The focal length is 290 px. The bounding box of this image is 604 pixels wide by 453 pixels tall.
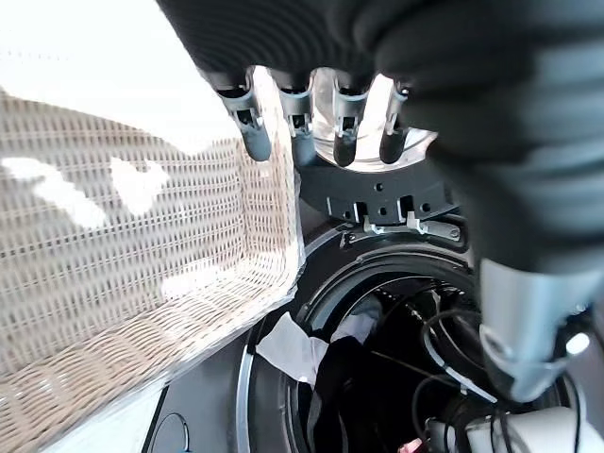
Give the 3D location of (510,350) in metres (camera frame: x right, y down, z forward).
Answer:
(0.059, 0.031, 0.086)

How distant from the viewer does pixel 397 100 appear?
109 millimetres

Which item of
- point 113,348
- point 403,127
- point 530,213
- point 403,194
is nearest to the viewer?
point 530,213

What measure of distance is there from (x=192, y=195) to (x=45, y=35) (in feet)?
0.52

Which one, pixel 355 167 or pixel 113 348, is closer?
pixel 113 348

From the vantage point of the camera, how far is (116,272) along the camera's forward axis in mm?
272

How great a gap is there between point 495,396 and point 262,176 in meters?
0.35

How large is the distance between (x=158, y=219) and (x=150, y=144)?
2.77 inches

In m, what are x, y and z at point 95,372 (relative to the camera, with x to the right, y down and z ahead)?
(-0.170, 0.104, 0.238)

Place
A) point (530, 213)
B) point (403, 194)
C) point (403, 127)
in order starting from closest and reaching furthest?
1. point (530, 213)
2. point (403, 127)
3. point (403, 194)

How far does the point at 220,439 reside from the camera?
17.61 inches

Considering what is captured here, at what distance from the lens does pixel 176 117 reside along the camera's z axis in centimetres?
29.0

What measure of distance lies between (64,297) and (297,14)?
0.932 feet

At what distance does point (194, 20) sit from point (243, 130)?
0.07 m

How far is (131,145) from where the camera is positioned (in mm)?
265

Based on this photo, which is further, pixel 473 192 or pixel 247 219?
pixel 247 219

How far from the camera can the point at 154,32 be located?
0.852ft

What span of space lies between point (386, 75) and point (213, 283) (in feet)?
1.08

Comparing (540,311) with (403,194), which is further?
(403,194)

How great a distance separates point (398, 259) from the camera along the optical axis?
1.344ft

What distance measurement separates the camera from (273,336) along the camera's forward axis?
1.457ft

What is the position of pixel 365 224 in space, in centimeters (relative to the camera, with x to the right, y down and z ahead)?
(8.2, -2.7, 42.0)

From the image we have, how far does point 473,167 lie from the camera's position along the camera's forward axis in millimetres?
62
